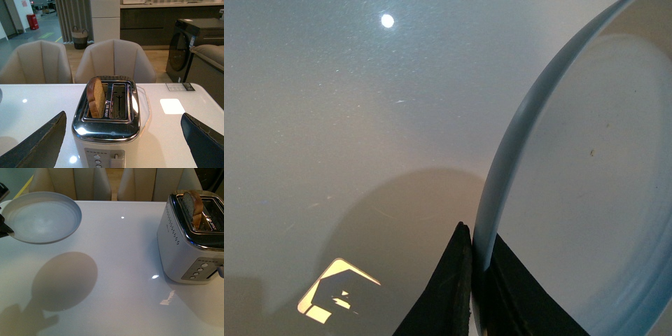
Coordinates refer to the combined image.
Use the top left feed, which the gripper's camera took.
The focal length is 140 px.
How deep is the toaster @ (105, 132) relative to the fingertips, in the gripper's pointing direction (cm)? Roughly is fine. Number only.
12
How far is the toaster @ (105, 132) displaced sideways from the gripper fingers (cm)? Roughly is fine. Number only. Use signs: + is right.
-2
